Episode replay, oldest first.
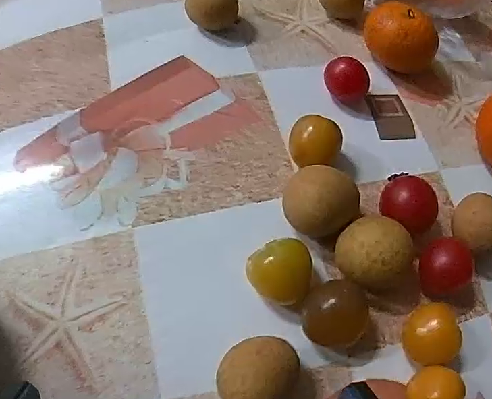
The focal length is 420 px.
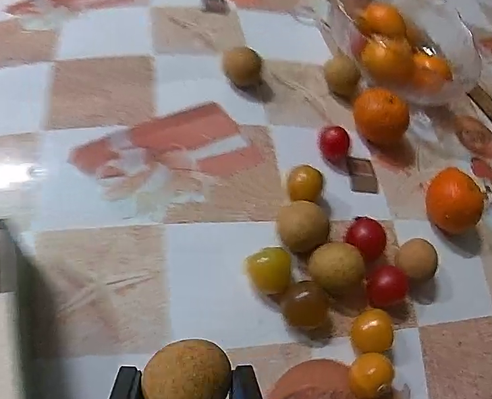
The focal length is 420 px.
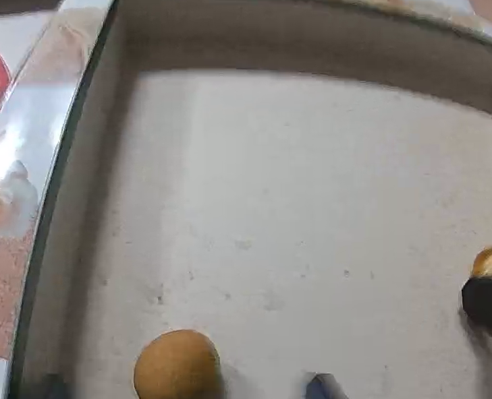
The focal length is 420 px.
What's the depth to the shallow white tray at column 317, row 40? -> 7.6 in.
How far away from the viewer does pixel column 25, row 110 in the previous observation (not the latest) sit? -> 8.8 in.
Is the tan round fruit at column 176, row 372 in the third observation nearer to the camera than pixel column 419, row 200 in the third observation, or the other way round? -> The tan round fruit at column 176, row 372 in the third observation.
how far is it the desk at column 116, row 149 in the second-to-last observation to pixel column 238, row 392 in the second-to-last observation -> 6.3 in.
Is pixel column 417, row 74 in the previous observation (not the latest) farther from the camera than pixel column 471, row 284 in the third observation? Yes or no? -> Yes.
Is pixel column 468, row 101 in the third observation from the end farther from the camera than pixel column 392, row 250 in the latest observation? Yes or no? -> Yes.
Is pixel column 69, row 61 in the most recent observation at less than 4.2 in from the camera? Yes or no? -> No.
